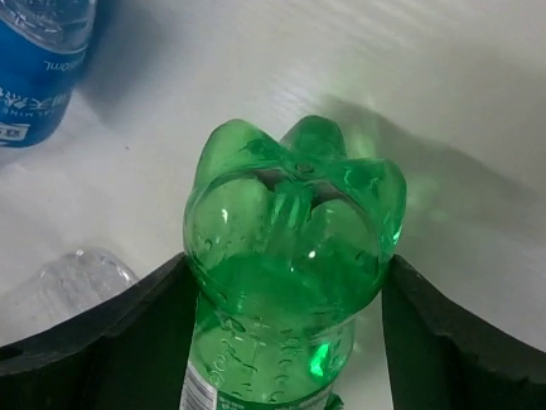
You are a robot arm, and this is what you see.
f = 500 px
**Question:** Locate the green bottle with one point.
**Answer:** (286, 230)

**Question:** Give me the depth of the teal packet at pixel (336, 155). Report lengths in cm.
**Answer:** no teal packet visible

